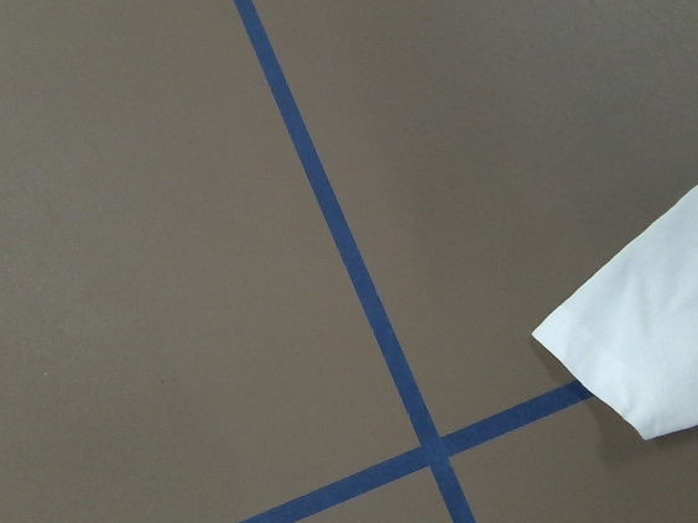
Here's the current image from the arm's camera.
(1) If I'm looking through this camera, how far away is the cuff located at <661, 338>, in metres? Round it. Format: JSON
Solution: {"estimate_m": 0.27}
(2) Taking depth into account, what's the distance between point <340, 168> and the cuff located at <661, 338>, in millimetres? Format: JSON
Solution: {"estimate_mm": 180}
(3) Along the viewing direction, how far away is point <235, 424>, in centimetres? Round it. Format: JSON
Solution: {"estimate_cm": 29}
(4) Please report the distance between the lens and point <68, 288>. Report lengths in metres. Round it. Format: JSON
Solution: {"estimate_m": 0.31}
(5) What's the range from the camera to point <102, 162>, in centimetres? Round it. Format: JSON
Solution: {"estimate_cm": 33}
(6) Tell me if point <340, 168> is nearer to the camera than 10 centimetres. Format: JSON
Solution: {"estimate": false}
